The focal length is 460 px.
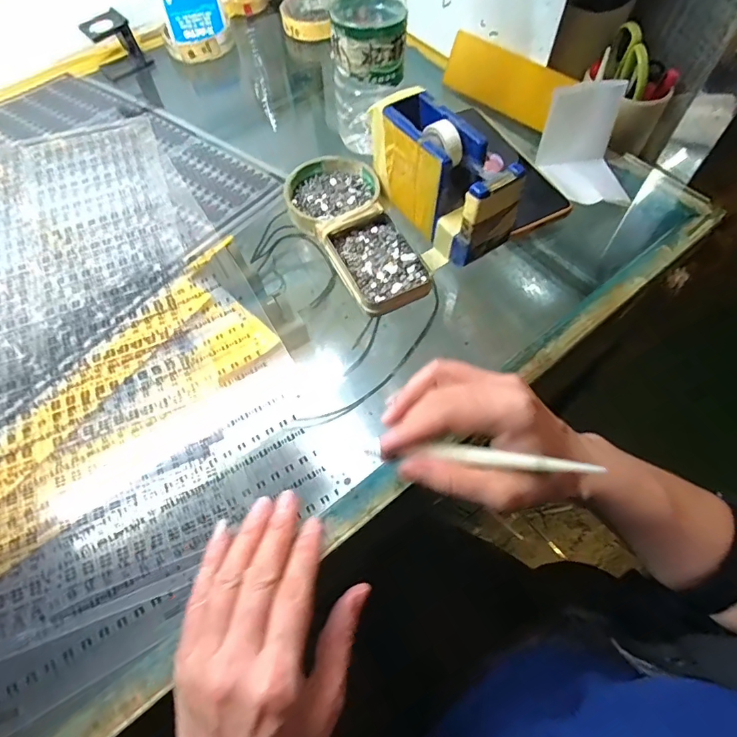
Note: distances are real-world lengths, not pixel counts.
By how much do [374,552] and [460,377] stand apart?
0.266 metres

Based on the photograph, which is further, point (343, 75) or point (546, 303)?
point (546, 303)

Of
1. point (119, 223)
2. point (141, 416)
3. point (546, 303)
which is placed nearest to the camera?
point (141, 416)

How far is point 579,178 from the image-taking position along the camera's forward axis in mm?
425

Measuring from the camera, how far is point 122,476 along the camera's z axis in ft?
0.966

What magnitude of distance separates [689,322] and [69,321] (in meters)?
1.240

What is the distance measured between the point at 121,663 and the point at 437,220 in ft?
1.191

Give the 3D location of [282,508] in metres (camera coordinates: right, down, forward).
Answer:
(-0.050, 0.081, 0.269)

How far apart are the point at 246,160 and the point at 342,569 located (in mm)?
423

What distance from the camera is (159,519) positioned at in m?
0.284

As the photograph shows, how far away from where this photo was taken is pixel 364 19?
0.413 metres

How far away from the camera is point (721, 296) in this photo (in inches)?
39.84

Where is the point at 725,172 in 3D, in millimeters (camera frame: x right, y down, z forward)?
(414, -227, 535)

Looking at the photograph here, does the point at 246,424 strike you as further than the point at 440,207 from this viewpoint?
No

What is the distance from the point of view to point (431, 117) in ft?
1.236

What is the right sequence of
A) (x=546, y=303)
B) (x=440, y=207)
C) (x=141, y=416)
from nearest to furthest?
(x=141, y=416) → (x=440, y=207) → (x=546, y=303)

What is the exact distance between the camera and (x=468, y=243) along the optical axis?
353 mm

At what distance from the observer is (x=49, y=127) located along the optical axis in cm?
48.6

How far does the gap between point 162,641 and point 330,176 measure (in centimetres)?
38.5

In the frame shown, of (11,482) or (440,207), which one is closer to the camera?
(11,482)

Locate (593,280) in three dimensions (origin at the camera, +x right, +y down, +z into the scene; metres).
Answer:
(0.286, -0.112, 0.588)

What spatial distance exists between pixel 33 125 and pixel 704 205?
673 mm

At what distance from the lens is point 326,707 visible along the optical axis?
0.774ft
